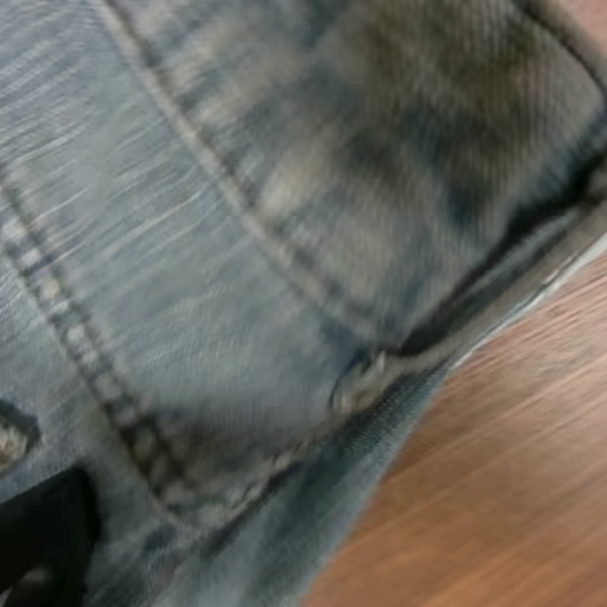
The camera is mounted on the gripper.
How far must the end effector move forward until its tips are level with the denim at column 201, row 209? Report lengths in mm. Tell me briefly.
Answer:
55 mm in the pointing direction.
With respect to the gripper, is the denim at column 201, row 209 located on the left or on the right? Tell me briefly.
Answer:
My answer: left.
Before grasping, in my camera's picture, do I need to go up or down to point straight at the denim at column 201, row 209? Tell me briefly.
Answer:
Up, in its own frame.
